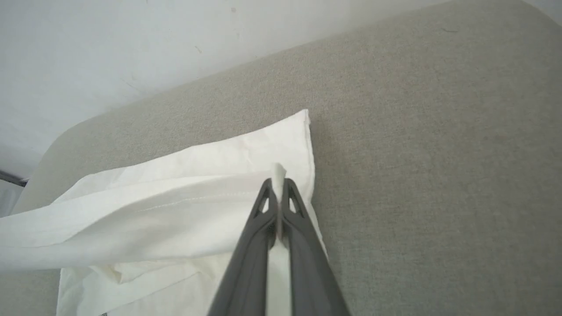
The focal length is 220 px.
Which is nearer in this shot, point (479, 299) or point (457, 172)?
point (479, 299)

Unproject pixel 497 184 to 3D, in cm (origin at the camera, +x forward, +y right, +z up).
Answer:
(16.5, 17.4, -2.2)

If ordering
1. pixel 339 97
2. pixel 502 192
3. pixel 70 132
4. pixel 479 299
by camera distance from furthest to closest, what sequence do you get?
pixel 70 132
pixel 339 97
pixel 502 192
pixel 479 299

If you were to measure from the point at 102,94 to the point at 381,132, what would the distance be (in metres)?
0.811

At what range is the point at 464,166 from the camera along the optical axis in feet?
0.589

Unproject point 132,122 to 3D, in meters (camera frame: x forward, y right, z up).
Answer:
(0.423, -0.290, 0.069)

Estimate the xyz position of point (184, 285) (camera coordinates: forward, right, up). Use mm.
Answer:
(211, -93, -127)

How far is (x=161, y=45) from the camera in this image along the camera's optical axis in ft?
1.654

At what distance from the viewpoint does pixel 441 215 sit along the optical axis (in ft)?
0.550

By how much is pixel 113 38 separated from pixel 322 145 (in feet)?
1.880

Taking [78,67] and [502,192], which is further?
[78,67]

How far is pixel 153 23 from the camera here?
456 millimetres

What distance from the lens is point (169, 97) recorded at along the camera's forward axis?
42.0 cm

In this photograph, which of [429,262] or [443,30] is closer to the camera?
[429,262]

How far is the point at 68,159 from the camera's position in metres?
0.445

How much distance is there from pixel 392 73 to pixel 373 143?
0.103m

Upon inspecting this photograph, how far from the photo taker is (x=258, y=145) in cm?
24.5

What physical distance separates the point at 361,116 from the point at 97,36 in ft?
2.037

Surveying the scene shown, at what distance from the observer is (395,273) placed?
0.160m

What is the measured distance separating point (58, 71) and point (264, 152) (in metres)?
0.742

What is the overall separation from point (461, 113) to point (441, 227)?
0.377 ft

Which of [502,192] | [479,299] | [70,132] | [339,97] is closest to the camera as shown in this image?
[479,299]

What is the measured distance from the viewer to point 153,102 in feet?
1.428
